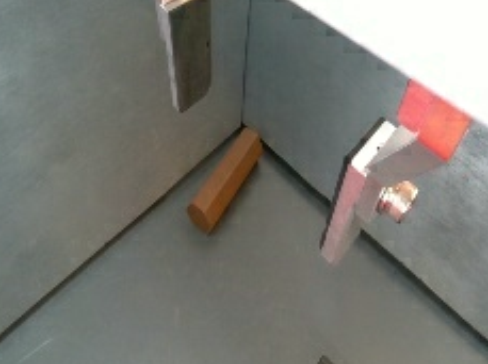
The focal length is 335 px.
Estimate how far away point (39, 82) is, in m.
0.294
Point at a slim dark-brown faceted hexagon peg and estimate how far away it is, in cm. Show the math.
Location: (228, 179)
Opposite edges: (214, 171), (240, 188)
Apparent size = √((240 − 214)² + (188 − 171)²) = 31 px
Physical size ≈ 3.2 cm
Distance = focal length × physical size / apparent size = 335 × 3.2 / 31 = 34.6 cm
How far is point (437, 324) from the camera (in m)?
0.300
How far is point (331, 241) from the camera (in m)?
0.126
